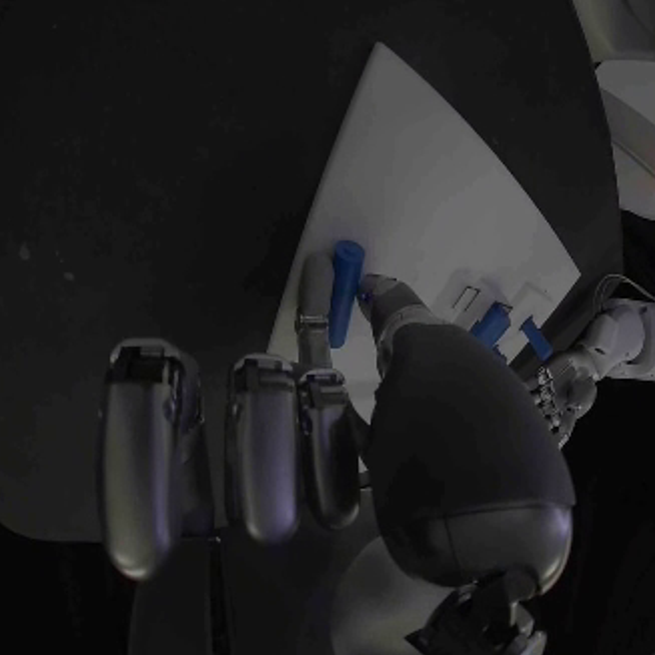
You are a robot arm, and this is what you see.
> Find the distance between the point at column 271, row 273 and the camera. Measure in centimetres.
13.0 cm
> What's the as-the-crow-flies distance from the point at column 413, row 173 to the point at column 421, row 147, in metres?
0.011 m
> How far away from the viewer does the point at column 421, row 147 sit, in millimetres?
112 mm
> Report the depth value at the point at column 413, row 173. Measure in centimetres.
12.0 cm
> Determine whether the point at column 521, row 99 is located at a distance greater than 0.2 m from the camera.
No
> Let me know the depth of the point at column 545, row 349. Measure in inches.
9.3 in
